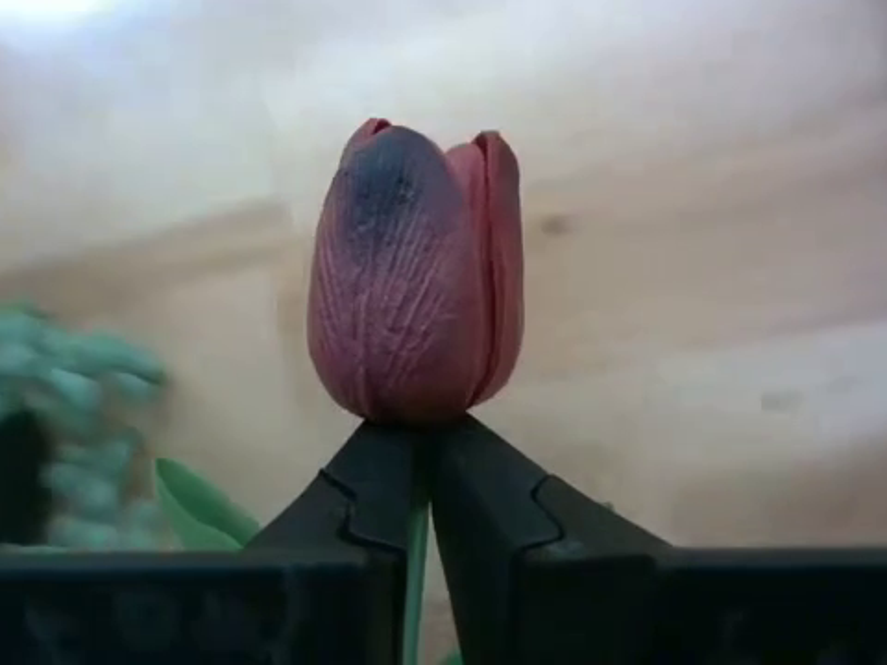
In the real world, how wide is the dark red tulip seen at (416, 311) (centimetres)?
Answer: 3.4 centimetres
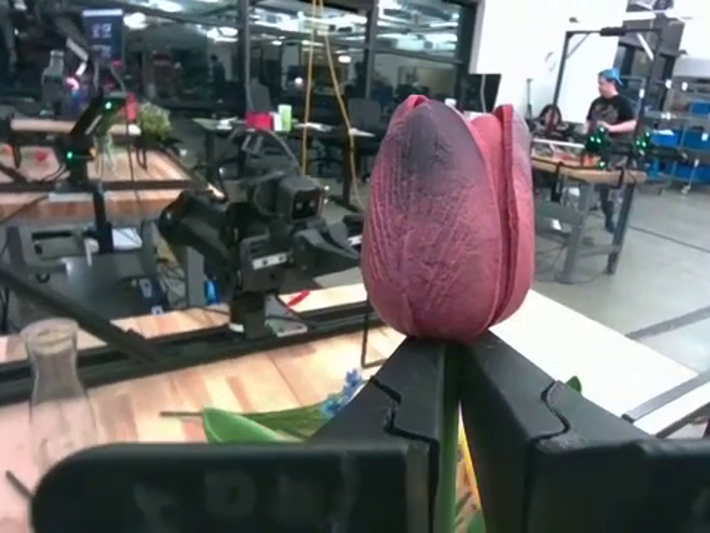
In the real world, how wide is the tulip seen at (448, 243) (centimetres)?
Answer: 3.3 centimetres
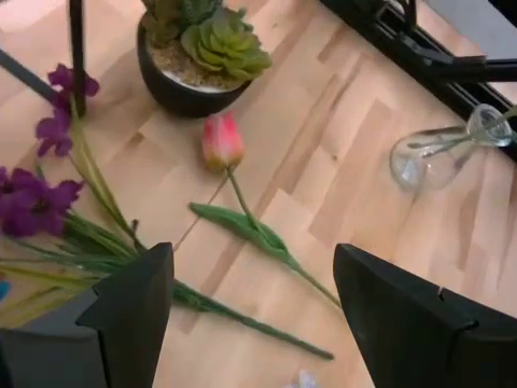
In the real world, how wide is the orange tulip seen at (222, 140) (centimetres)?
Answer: 3.4 centimetres
